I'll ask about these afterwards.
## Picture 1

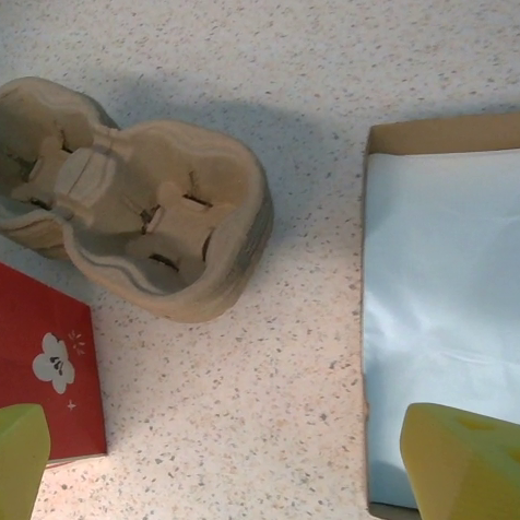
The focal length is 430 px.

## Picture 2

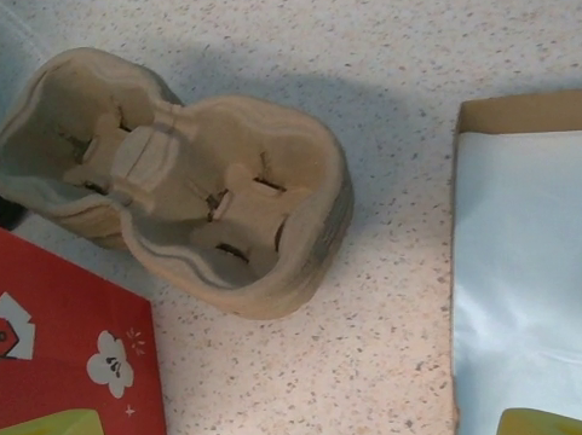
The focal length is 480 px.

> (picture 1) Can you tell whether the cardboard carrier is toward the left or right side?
left
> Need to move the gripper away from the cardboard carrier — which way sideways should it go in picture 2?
right
